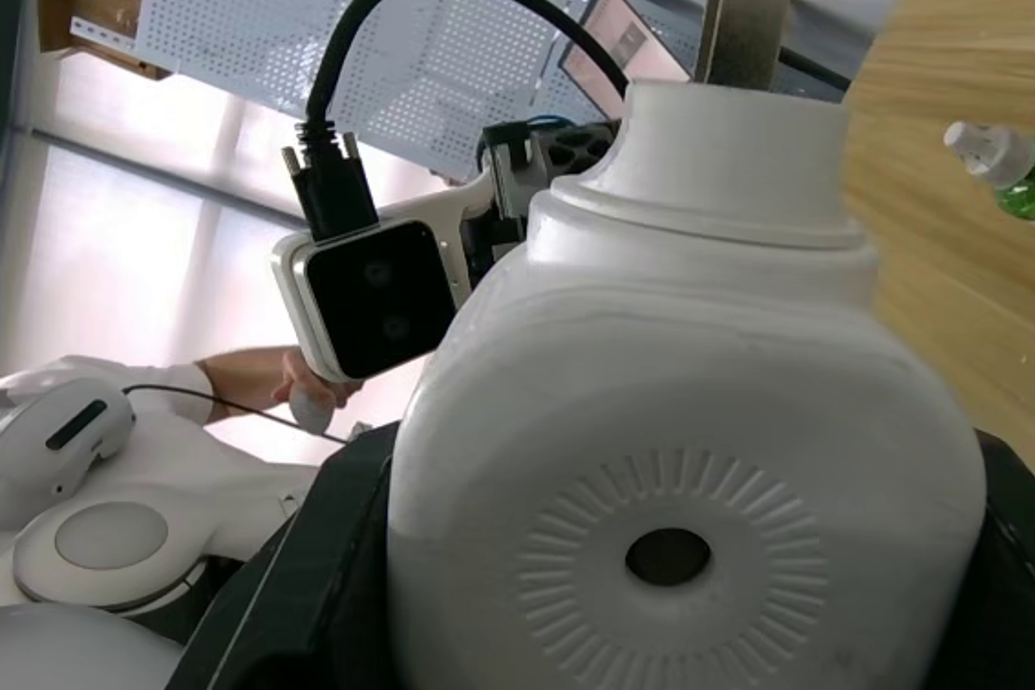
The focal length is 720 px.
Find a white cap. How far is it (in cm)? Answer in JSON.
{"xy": [997, 152], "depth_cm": 34.8}
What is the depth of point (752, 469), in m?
0.067
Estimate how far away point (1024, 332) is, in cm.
34.5
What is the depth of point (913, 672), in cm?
7.4
